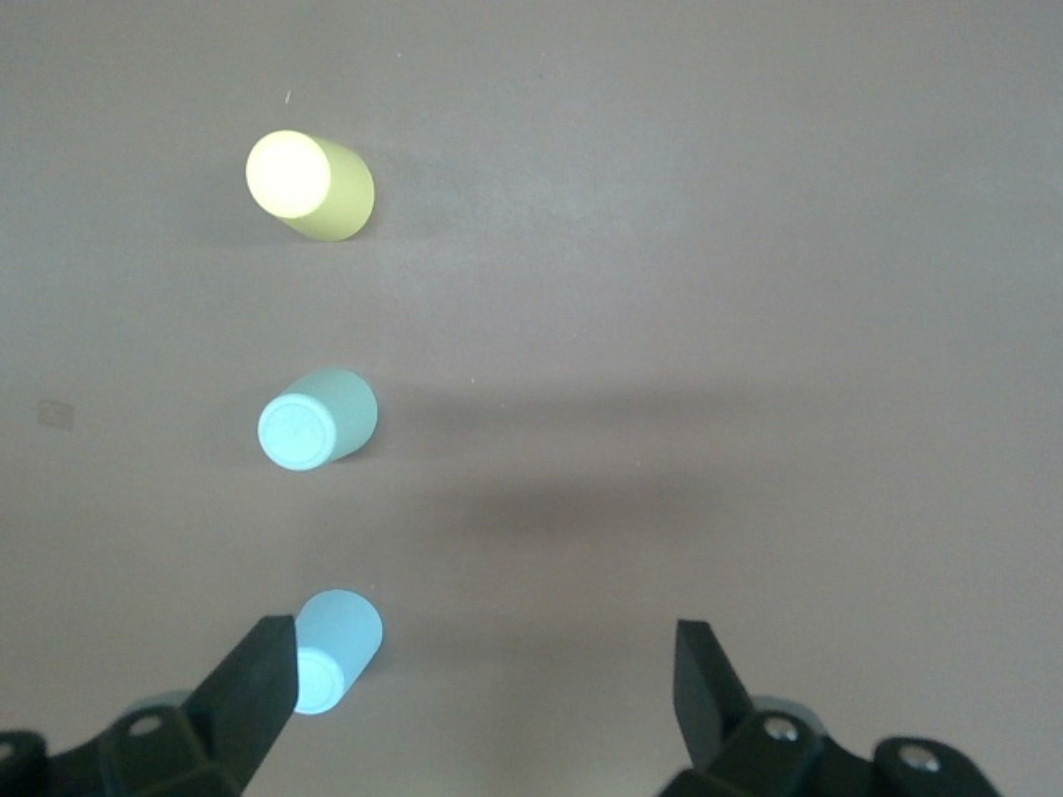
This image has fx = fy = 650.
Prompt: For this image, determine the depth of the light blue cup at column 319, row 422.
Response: 45.4 cm.

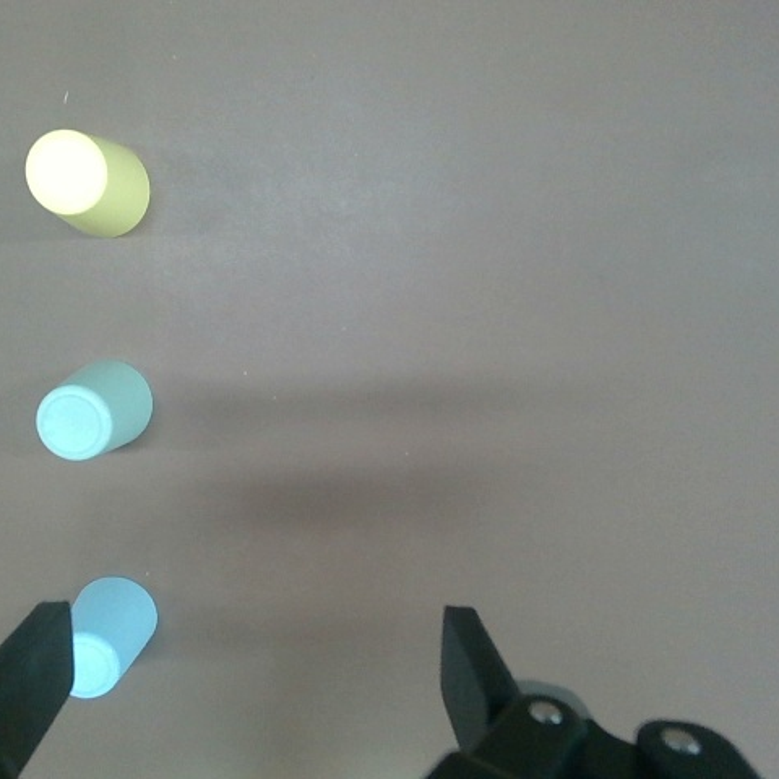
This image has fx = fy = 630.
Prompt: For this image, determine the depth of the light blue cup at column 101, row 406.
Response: 45.6 cm.

